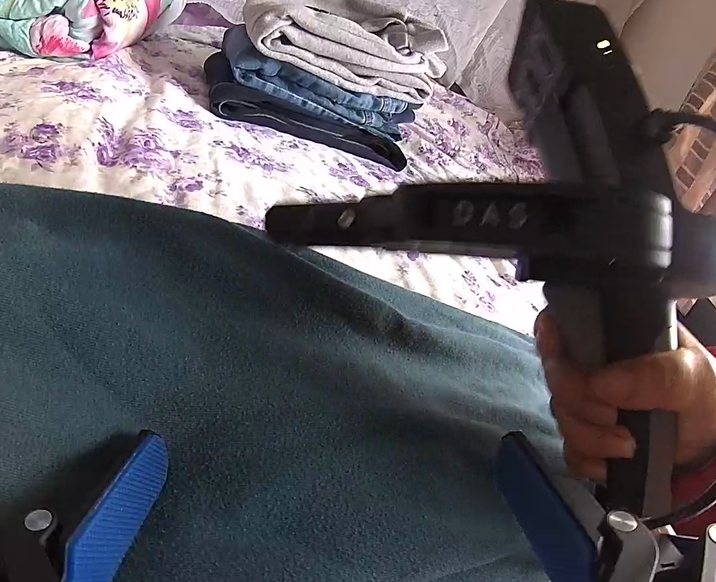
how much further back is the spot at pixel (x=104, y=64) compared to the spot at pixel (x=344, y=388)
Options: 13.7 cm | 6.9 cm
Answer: 13.7 cm
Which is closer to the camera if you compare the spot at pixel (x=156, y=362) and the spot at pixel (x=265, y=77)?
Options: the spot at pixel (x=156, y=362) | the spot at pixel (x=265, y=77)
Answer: the spot at pixel (x=156, y=362)
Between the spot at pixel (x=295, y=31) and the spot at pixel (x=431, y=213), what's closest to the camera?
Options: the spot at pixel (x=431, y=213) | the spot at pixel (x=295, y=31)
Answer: the spot at pixel (x=431, y=213)
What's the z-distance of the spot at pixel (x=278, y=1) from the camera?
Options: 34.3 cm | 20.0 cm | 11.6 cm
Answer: 34.3 cm
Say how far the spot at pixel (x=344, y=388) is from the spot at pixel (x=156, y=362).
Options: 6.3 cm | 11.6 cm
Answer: 6.3 cm
